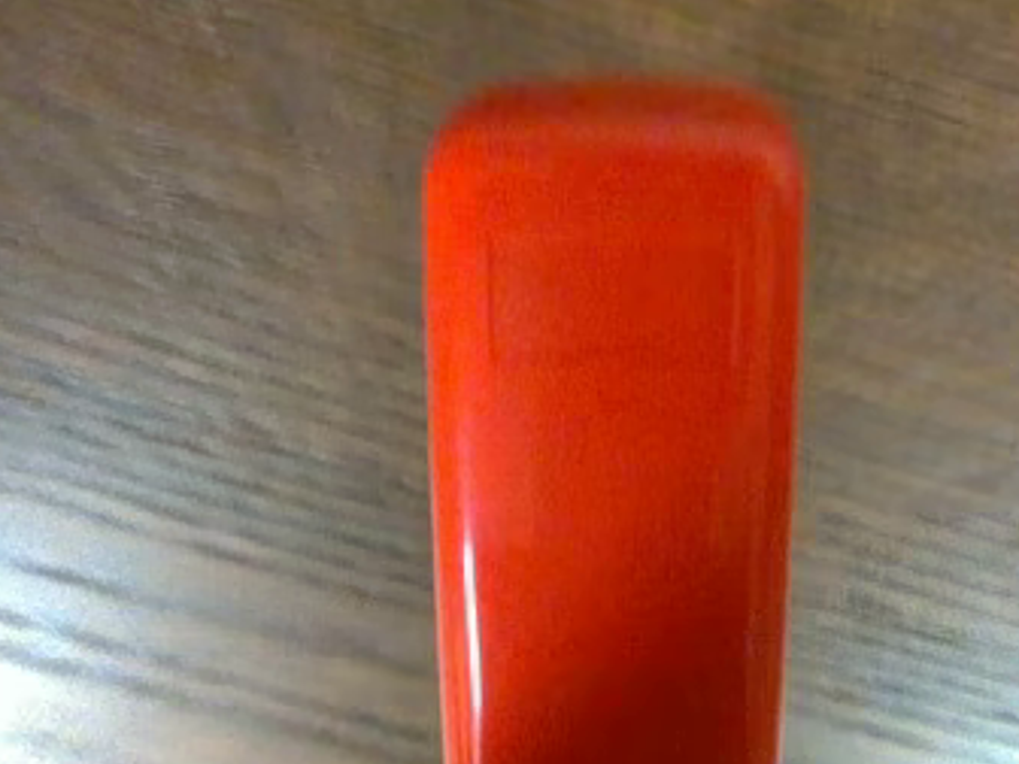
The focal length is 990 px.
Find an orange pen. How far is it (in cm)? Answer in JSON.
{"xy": [611, 186], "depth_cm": 5.3}
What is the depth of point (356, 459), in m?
0.10
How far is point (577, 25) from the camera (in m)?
0.09
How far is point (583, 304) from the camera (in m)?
0.05
